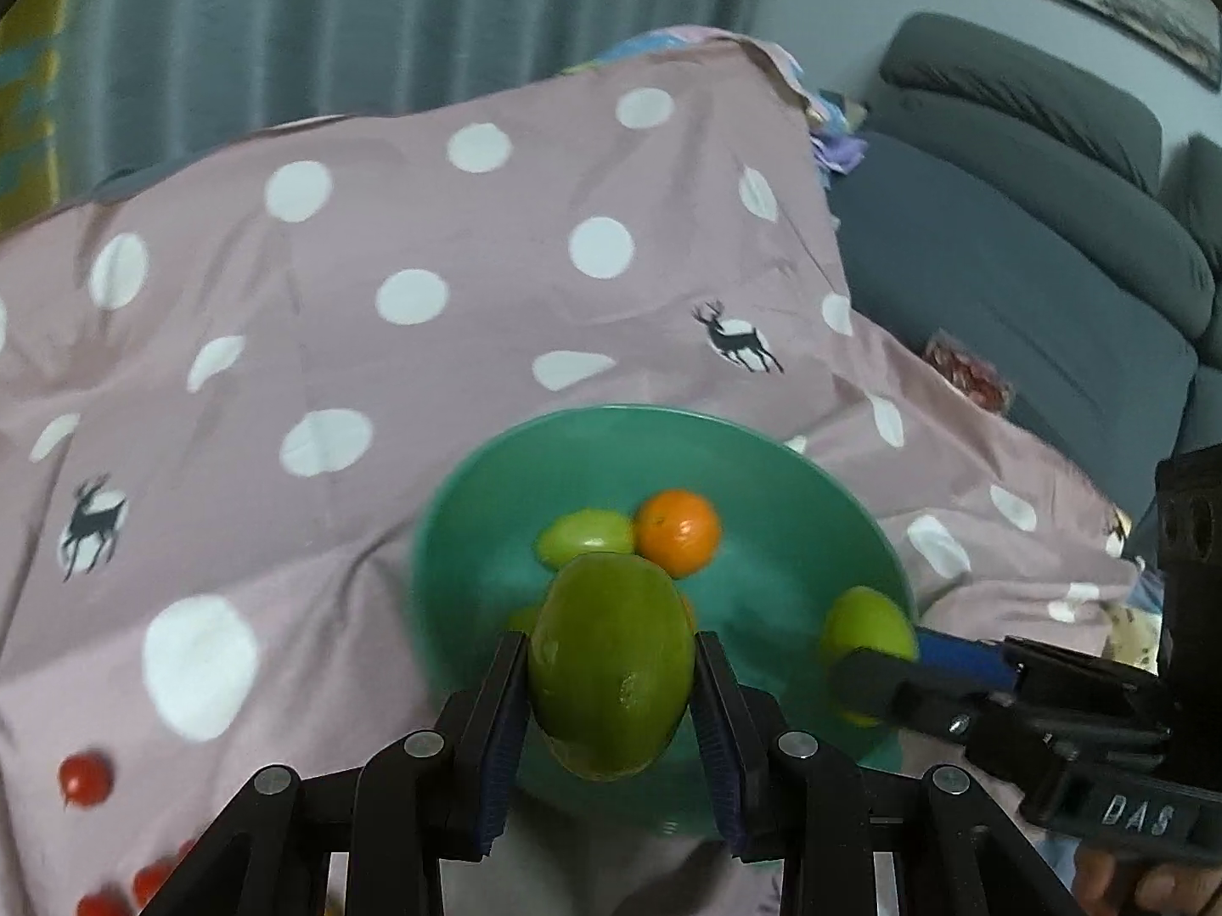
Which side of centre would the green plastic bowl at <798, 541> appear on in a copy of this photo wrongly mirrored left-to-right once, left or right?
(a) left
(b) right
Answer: (a)
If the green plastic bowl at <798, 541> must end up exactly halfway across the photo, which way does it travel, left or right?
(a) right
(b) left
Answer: (b)
